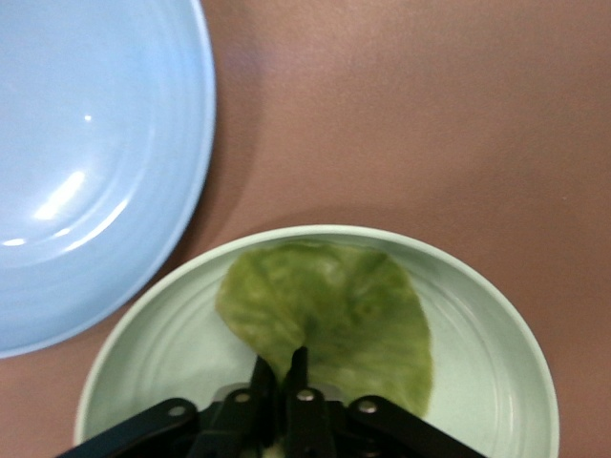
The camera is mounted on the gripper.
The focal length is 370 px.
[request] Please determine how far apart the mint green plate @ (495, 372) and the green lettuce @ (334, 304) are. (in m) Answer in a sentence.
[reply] The mint green plate @ (495, 372) and the green lettuce @ (334, 304) are 0.076 m apart.
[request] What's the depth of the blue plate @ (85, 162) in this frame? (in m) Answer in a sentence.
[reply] Along the camera's viewing axis, the blue plate @ (85, 162) is 0.150 m out.
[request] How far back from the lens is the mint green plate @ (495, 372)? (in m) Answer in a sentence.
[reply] The depth of the mint green plate @ (495, 372) is 0.156 m.
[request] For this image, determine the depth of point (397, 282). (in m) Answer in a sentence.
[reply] Measured from the camera, point (397, 282) is 0.151 m away.
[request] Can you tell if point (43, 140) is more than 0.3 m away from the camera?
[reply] nope
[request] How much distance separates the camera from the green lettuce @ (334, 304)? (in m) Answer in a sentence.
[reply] The green lettuce @ (334, 304) is at a depth of 0.152 m.
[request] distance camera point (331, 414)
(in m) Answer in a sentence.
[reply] The depth of point (331, 414) is 0.113 m.
